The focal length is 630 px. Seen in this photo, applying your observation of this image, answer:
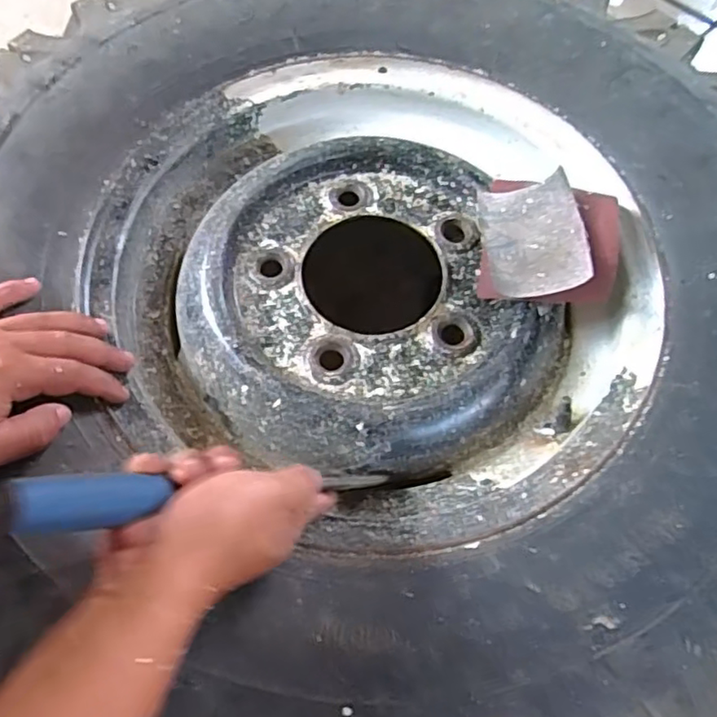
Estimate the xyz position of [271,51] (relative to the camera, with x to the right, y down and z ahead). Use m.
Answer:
(-0.079, -0.278, 0.569)

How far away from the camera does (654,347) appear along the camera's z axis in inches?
18.13

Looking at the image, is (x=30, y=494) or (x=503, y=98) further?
(x=503, y=98)

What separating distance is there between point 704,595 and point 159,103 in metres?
0.538

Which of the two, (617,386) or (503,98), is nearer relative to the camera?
(617,386)

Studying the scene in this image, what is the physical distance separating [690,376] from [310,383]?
26.6 centimetres

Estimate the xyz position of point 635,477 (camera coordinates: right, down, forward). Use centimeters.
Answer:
(17.5, 7.6, 39.8)

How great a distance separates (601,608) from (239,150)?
18.64 inches

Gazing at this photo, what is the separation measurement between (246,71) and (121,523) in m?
0.433

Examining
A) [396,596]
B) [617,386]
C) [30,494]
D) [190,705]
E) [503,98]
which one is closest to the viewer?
[30,494]

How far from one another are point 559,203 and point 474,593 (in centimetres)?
30.0

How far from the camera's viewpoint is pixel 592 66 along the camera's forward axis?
1.797 feet

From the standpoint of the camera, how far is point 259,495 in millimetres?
316

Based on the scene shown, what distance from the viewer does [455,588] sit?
14.32 inches

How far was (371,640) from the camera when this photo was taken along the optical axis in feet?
1.120

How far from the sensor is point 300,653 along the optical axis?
1.097 feet

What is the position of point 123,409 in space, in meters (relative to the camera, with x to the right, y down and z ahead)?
(-0.163, 0.035, 0.435)

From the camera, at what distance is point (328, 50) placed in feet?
1.898

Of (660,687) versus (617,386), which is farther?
(617,386)

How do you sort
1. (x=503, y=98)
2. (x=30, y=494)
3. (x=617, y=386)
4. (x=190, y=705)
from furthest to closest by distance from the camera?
(x=503, y=98) > (x=617, y=386) > (x=190, y=705) > (x=30, y=494)

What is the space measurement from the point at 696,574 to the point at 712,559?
0.044 ft

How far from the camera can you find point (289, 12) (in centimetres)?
57.1

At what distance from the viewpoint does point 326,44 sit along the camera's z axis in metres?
0.577
